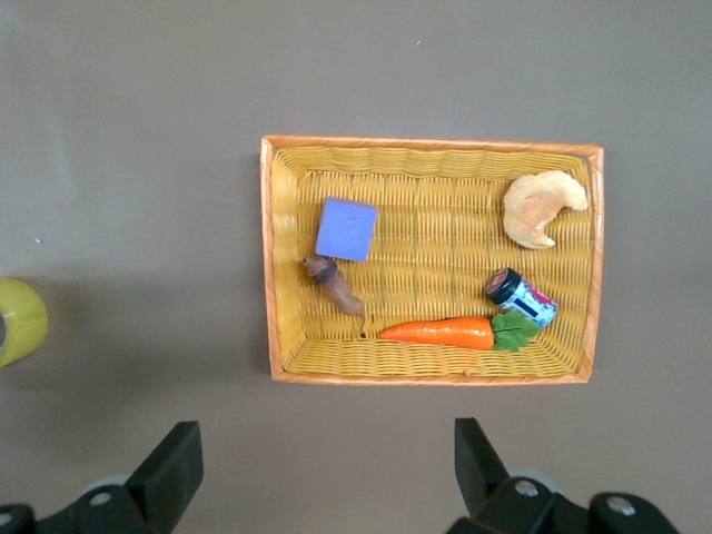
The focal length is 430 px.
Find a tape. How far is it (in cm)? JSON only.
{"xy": [17, 323], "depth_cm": 51.1}
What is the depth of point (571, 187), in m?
0.486
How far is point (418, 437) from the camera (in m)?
0.590
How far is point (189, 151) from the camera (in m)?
0.534
